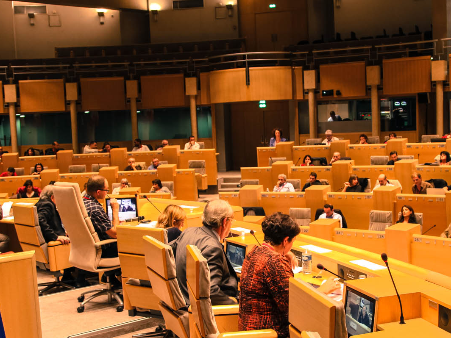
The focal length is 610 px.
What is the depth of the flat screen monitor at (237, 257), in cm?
534.0
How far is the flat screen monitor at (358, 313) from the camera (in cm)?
361.9
